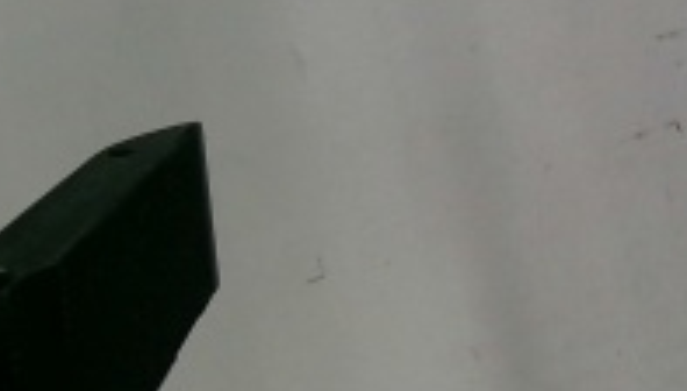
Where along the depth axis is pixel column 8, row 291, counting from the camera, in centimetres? The depth is 6.7 centimetres.
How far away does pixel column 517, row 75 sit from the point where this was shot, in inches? The depth is 8.8 inches.
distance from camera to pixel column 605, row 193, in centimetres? About 22.3 centimetres.
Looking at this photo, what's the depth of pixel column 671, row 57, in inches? 8.5 inches.
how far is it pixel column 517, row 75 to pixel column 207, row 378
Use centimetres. They're about 13.1 centimetres apart.
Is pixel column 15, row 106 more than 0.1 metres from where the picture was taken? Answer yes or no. yes
